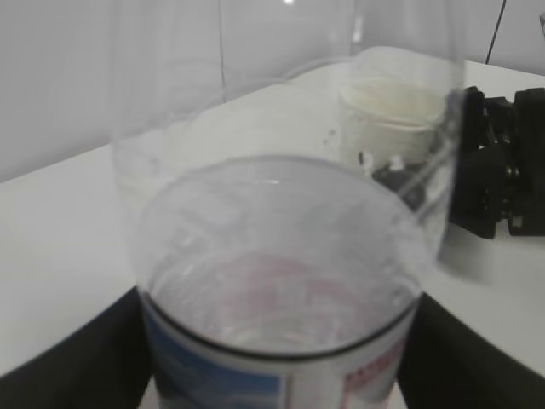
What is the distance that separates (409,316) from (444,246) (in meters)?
0.198

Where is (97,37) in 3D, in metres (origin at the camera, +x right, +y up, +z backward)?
(-0.158, 0.138, -0.381)

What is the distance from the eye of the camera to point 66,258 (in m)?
0.261

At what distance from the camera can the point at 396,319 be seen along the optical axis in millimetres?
113

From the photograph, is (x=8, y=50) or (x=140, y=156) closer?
(x=8, y=50)

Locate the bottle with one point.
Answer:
(282, 256)

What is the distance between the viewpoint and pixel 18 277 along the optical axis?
0.805ft

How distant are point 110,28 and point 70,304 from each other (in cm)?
26.8

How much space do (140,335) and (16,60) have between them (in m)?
0.320

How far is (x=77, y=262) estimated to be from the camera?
0.259 metres

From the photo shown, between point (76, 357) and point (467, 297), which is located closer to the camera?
point (76, 357)

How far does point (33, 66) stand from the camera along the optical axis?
346 mm

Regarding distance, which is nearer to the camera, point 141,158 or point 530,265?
point 530,265

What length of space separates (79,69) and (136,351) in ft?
1.133

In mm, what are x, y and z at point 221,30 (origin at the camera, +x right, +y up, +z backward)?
(-60, 189, -495)

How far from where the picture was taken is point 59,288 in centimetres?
23.9

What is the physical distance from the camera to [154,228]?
292 mm

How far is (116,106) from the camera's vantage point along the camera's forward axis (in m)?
0.424
